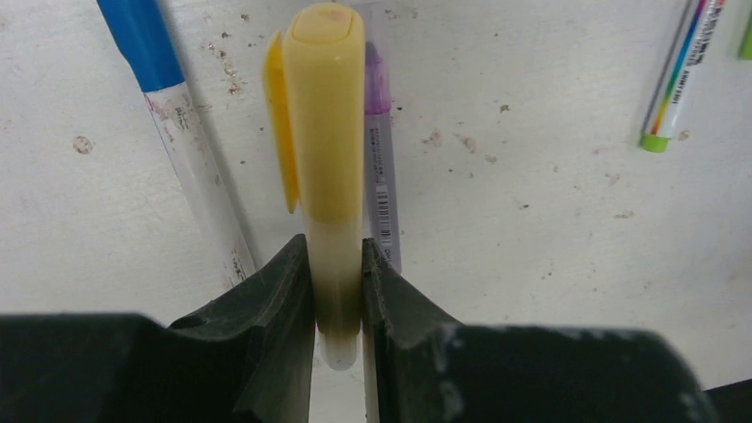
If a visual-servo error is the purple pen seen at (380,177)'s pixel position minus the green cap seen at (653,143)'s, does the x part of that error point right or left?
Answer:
left
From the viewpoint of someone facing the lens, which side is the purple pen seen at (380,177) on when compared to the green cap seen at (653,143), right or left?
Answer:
right
